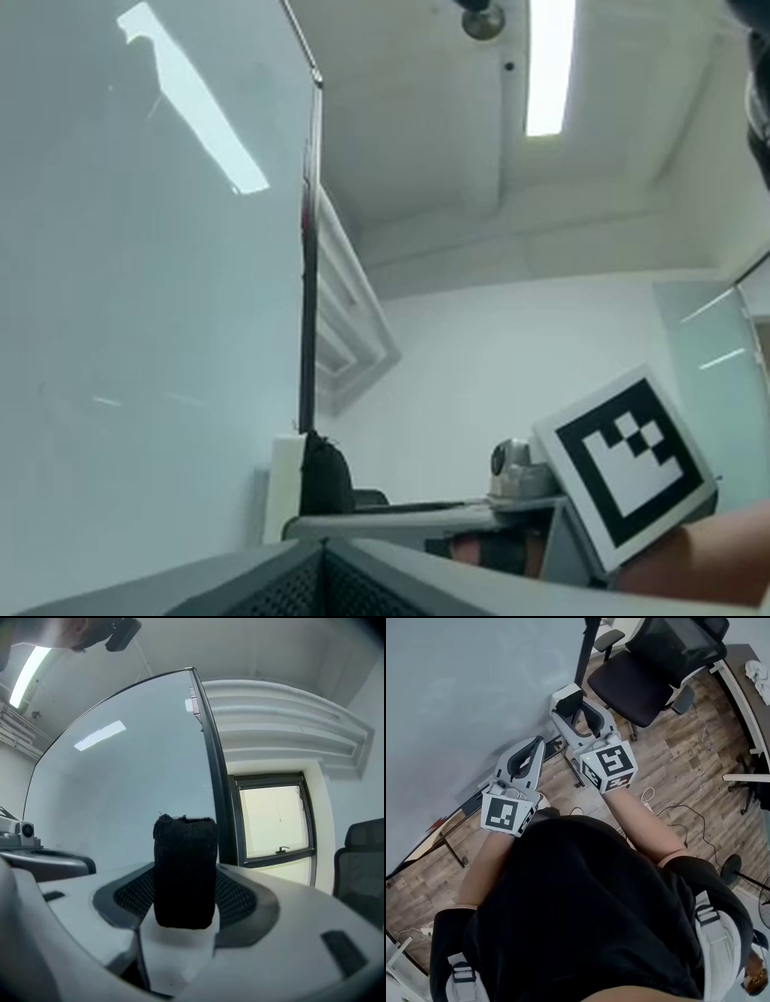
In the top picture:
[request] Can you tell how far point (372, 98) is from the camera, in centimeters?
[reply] 212.4 centimetres
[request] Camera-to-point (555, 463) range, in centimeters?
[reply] 12.1 centimetres
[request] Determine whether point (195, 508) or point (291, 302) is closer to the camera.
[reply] Point (195, 508)
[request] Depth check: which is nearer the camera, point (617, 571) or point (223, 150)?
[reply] Point (617, 571)
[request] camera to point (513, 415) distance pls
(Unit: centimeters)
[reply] 225.8 centimetres
